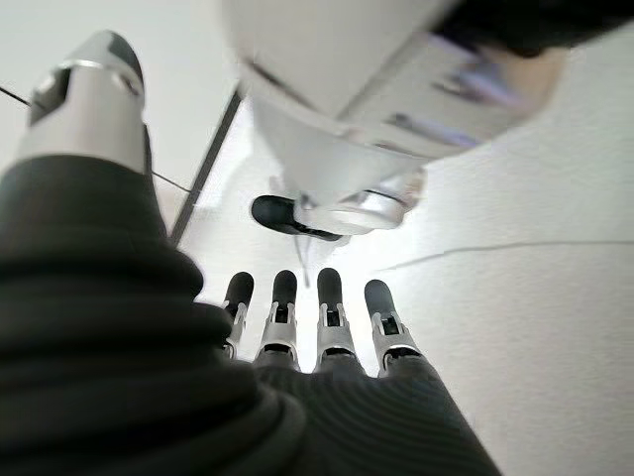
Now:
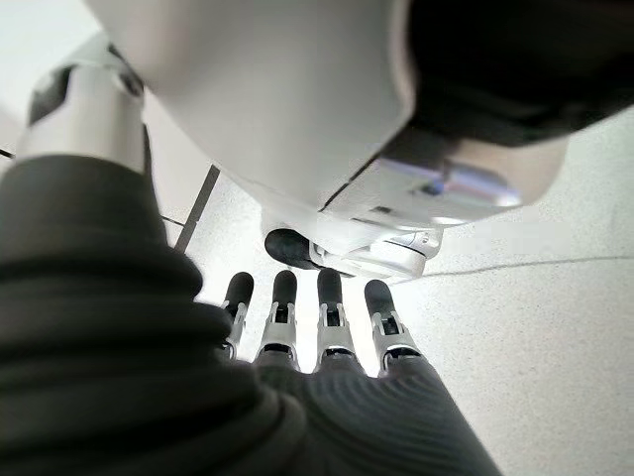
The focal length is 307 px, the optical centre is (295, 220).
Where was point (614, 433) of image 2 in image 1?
[619, 400]
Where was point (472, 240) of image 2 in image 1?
[479, 209]
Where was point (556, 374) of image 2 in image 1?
[560, 340]
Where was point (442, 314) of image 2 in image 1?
[446, 281]
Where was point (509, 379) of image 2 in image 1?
[512, 344]
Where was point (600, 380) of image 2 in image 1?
[606, 347]
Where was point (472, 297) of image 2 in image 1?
[477, 265]
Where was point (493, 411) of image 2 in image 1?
[495, 373]
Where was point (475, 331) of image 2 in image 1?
[480, 298]
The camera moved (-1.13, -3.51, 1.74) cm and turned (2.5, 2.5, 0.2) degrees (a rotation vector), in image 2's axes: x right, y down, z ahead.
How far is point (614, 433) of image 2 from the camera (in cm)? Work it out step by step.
In image 1: (619, 400)
Lens distortion: too large to triangulate
Estimated depth ~ 57.7 cm
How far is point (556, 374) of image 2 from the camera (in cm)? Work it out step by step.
In image 1: (560, 340)
Lens distortion: too large to triangulate
Estimated depth ~ 59.0 cm
